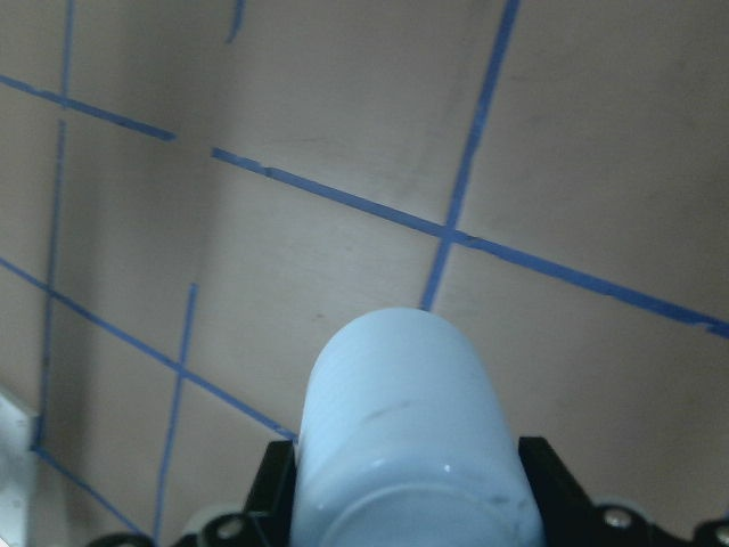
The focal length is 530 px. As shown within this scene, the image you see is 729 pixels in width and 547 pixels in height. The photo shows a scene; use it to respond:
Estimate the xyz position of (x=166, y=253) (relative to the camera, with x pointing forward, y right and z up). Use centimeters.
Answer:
(57.0, -21.5, 2.4)

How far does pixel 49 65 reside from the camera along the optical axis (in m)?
0.622

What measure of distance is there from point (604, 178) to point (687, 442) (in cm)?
18.6

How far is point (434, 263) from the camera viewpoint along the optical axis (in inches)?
16.63

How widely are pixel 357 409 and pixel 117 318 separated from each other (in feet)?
1.873

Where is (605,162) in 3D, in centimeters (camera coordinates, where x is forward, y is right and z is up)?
(35.3, 16.0, 7.5)

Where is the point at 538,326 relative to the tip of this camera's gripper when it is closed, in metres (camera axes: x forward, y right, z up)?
(0.229, 0.115, 0.020)

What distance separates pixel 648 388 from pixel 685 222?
0.113 meters

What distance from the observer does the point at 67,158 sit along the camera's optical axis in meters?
0.631

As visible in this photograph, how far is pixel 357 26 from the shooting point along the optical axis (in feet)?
1.393

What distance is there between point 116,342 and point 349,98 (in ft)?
1.358

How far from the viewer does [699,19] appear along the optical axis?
316 millimetres

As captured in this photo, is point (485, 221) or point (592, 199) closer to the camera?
point (592, 199)

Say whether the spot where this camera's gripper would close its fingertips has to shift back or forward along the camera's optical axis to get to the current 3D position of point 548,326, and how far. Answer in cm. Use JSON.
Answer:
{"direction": "forward", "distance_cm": 22.5}

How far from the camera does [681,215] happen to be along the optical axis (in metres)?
0.336

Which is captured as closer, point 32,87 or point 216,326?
point 216,326

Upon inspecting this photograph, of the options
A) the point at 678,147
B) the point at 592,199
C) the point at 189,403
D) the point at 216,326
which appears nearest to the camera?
the point at 678,147

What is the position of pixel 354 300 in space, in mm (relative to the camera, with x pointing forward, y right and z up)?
(464, -10, -22)

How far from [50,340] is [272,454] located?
2.251ft

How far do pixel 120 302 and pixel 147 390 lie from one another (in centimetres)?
10.8

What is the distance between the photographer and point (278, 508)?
124 millimetres

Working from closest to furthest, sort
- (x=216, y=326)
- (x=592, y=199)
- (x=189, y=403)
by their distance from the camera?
(x=592, y=199), (x=216, y=326), (x=189, y=403)

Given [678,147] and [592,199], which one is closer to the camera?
[678,147]

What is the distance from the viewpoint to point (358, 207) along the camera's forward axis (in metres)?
0.449

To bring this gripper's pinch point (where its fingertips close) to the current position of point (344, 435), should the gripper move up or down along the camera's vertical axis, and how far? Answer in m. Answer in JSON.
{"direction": "up", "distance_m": 0.019}

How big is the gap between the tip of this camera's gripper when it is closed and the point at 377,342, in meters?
0.038

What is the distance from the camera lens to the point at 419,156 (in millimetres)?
416
